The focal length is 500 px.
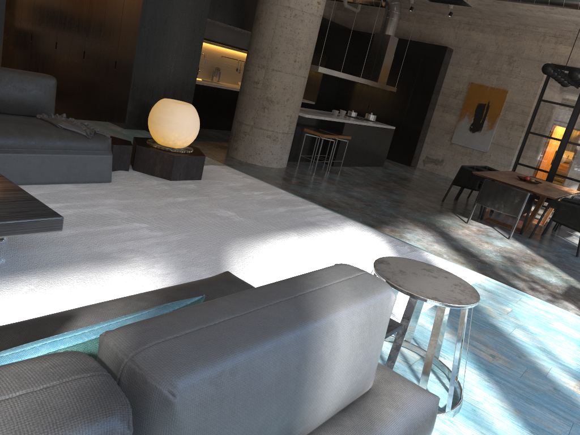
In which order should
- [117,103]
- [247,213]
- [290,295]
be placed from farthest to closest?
[117,103] → [247,213] → [290,295]

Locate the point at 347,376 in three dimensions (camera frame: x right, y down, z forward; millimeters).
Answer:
(134, 372, 1173)

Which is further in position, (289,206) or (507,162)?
(507,162)

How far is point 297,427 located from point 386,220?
234 inches

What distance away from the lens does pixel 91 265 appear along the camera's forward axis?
254 centimetres

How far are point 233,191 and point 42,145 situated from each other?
5.39 feet

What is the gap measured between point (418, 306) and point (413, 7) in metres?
12.0

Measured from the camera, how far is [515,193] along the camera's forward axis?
755cm

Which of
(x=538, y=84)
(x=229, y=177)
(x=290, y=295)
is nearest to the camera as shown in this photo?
(x=290, y=295)

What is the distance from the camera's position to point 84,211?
10.5 feet

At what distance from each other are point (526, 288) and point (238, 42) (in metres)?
9.02

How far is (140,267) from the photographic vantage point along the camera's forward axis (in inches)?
104

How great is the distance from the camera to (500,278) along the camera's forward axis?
219 inches

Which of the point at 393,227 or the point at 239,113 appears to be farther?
the point at 239,113

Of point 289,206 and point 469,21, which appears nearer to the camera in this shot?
point 289,206

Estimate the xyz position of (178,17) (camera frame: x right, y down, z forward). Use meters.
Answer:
(-1.38, -2.49, 6.24)

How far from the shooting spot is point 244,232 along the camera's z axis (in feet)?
11.7

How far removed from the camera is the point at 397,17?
1051cm

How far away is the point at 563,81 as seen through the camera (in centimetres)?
868

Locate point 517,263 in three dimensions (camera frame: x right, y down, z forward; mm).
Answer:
(2893, 579, 6373)

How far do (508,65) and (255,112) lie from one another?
6894mm

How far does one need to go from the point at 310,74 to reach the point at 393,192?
586 centimetres

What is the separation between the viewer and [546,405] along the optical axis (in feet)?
7.57
